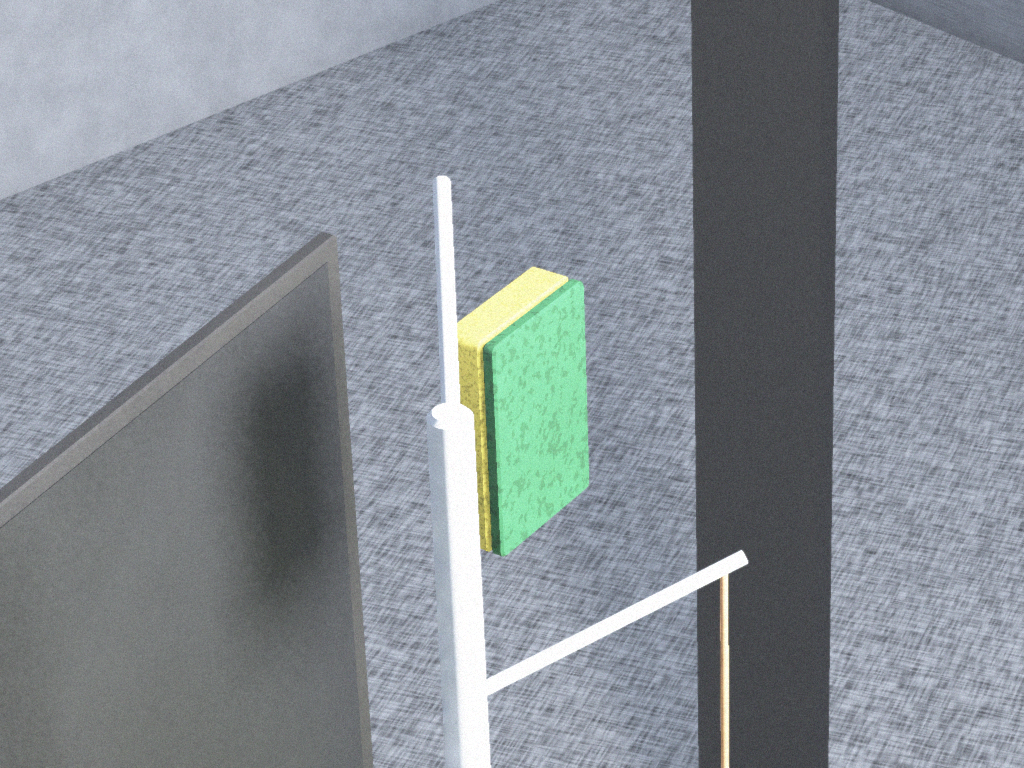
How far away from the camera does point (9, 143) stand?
14.393ft

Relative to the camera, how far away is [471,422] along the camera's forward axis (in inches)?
46.49

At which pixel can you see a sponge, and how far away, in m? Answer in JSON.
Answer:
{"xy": [526, 404], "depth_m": 1.369}

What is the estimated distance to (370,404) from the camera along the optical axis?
3955 mm

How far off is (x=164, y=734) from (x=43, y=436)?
8.171 ft

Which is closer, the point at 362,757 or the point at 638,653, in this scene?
the point at 362,757

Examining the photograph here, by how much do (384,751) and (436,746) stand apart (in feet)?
0.166

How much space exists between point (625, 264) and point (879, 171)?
39.1cm

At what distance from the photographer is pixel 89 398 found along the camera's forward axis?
13.083 ft

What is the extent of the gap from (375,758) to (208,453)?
1.979m

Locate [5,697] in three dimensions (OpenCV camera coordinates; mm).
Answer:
(-195, 120, 1349)

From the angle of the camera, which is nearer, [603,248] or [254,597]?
[254,597]

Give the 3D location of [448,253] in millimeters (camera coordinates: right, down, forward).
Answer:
(-23, -48, 1297)

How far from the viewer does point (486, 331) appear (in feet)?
4.422

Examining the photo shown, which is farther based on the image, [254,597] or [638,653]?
[638,653]

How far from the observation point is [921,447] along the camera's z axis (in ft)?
12.587

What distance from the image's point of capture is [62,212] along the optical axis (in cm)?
437.6

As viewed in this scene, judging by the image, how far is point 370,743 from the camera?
1627 mm
